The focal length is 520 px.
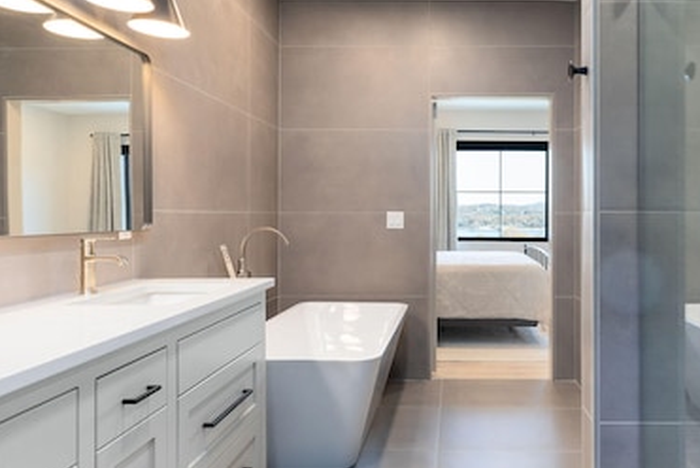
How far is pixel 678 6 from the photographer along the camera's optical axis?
3.84 feet

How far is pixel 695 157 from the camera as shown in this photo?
1.14 m

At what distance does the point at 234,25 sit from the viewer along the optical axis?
9.86ft

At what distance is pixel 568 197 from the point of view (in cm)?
337

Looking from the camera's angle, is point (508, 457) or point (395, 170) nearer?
point (508, 457)

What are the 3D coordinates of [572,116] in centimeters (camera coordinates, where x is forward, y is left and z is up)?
(337, -157, 83)

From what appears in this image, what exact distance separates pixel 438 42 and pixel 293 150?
1.28 metres

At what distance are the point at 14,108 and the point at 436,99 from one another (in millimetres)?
2557

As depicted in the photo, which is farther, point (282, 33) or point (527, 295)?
point (527, 295)

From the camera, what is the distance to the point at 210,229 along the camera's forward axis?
2.79m

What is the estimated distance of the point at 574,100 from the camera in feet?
11.0

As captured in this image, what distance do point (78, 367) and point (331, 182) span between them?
2.73 m

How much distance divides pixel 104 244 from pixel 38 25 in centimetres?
76

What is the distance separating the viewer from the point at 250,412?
6.50 ft

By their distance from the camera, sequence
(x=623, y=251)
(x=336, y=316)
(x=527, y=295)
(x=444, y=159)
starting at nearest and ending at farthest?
(x=623, y=251), (x=336, y=316), (x=527, y=295), (x=444, y=159)

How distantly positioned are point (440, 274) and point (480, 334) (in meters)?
0.73

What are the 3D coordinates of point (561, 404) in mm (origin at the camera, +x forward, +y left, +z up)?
(3024, -1296, -1040)

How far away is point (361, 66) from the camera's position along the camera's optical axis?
3.64 m

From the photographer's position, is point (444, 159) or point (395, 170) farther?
point (444, 159)

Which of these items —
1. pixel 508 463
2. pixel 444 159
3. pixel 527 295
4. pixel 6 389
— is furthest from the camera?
pixel 444 159

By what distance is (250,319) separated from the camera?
1.96 m

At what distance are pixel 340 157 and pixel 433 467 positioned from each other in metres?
2.11

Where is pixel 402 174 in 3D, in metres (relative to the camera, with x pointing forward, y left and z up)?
(3.63, -0.39, 0.43)
